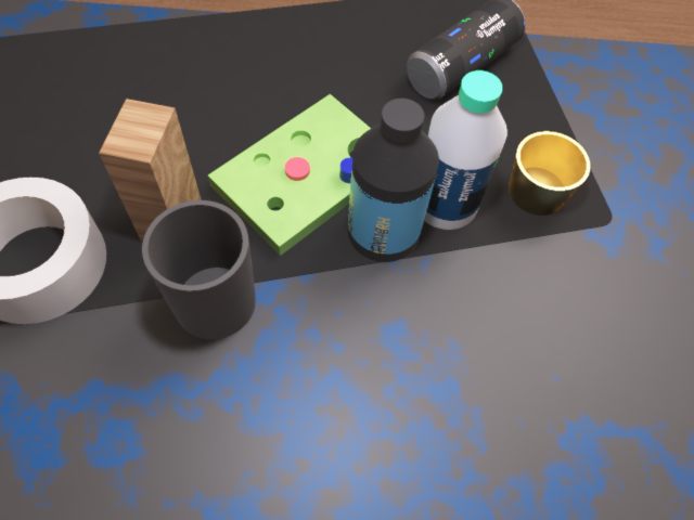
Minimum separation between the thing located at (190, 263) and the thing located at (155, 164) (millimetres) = 23
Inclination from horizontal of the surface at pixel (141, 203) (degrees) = 90
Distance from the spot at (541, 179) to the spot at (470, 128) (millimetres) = 163
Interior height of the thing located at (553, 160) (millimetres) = 44
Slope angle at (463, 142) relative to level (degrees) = 60
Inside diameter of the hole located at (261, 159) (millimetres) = 16
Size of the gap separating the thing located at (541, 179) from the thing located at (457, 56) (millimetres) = 101
